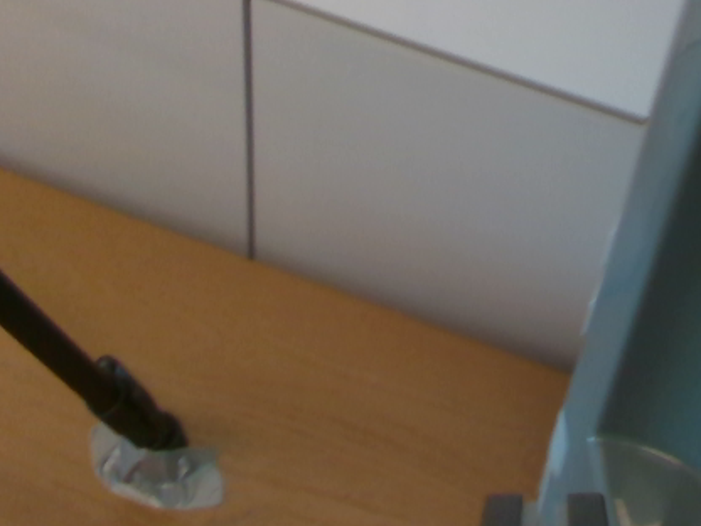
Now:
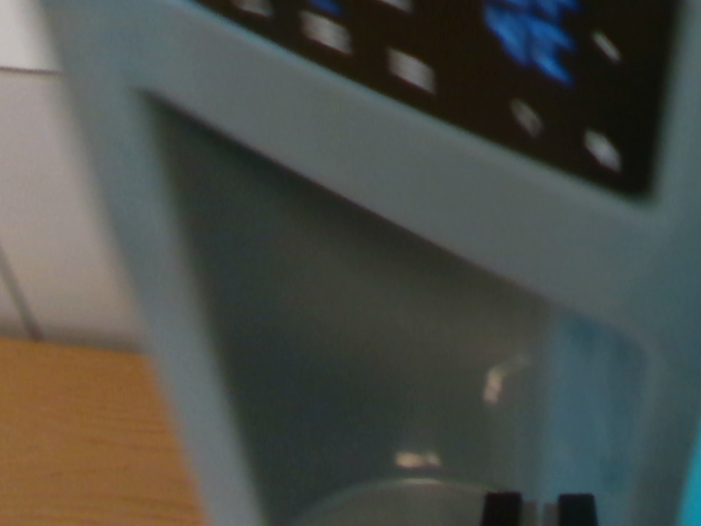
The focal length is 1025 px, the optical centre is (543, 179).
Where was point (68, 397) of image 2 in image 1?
[291, 314]
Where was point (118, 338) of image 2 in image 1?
[333, 275]
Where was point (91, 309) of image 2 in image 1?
[320, 243]
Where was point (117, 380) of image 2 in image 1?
[333, 309]
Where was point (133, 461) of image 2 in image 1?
[345, 381]
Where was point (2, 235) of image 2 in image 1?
[272, 159]
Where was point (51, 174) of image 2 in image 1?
[341, 115]
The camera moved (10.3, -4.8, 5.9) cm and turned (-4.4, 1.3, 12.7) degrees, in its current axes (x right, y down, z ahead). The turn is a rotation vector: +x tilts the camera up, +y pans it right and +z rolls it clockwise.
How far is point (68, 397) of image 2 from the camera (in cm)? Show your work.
In image 1: (291, 314)
Lens distortion: small
Corrected for the turn = (291, 314) rotated by (4.4, -1.3, -12.7) degrees = (296, 290)
Parallax in x = 296 - 68 = 228 px
Pixels from centre = 296 - 543 = -247 px
Depth = (focal length * move right - pixels from centre * move ahead) / parallax = (1025 * 10.3 - (-247) * 5.9) / 228 = (10557.5 - (-1457.3)) / 228 = 12014.8 / 228 = 52.7 cm
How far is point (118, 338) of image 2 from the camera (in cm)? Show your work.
In image 1: (333, 275)
Lens distortion: small
Corrected for the turn = (333, 275) rotated by (4.4, -1.3, -12.7) degrees = (328, 243)
Parallax in x = 328 - 118 = 210 px
Pixels from centre = 328 - 543 = -215 px
Depth = (focal length * move right - pixels from centre * move ahead) / parallax = (1025 * 10.3 - (-215) * 5.9) / 210 = (10557.5 - (-1268.5)) / 210 = 11826 / 210 = 56.3 cm
